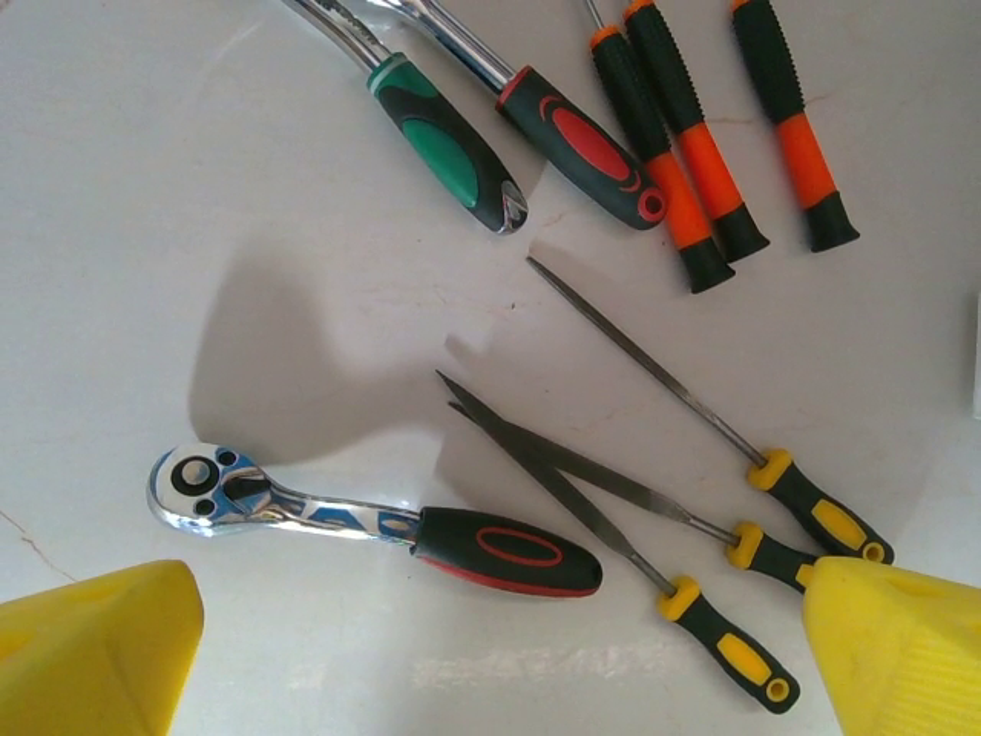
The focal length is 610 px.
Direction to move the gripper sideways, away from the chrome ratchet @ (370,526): right.
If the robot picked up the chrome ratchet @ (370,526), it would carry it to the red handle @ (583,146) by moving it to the right in the frame.
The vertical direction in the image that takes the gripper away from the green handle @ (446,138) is down.
